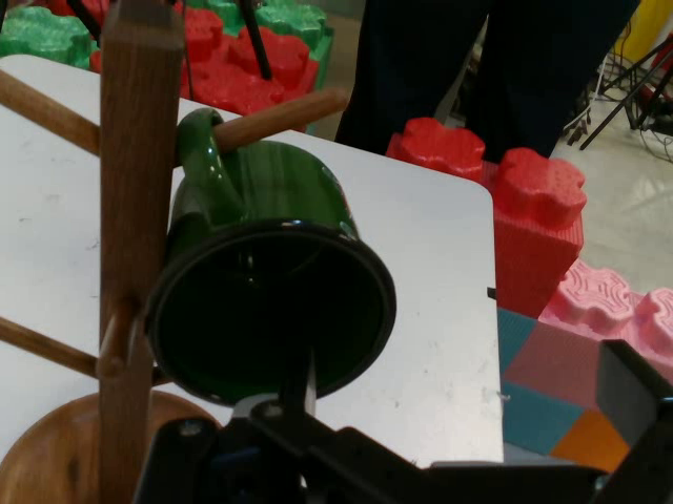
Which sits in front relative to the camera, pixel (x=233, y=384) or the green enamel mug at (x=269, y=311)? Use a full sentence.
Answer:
Of pixel (x=233, y=384) and the green enamel mug at (x=269, y=311), the one in front from the camera's view is pixel (x=233, y=384).
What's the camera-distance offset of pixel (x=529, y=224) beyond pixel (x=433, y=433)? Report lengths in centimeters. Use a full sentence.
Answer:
Relative to the camera, pixel (x=529, y=224) is deeper than pixel (x=433, y=433) by 38.7 centimetres.
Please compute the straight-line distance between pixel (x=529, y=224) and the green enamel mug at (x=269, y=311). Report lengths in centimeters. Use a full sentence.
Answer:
Pixel (x=529, y=224) and the green enamel mug at (x=269, y=311) sit about 65.9 centimetres from each other.
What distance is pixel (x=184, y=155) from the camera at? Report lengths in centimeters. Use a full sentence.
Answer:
The distance between the lens and pixel (x=184, y=155) is 20.9 centimetres.
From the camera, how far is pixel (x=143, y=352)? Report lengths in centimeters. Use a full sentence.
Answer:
Along the camera's viewing axis, pixel (x=143, y=352) is 28.5 centimetres out.
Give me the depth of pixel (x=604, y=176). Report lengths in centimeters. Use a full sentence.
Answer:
The range from the camera to pixel (x=604, y=176) is 206.2 centimetres.
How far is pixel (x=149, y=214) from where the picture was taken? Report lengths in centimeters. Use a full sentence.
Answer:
The camera is separated from pixel (x=149, y=214) by 22.3 centimetres.
